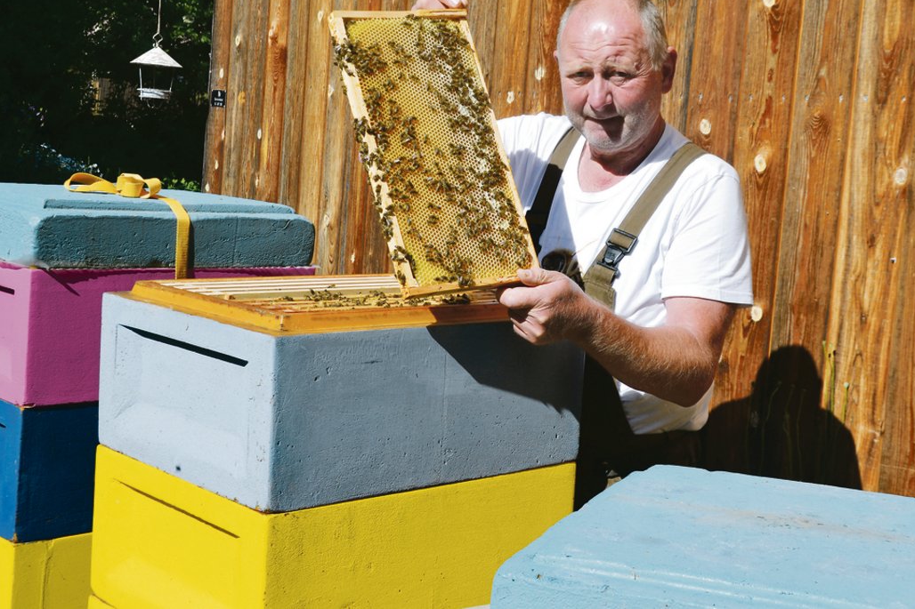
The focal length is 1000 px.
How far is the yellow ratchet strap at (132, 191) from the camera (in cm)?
226.2
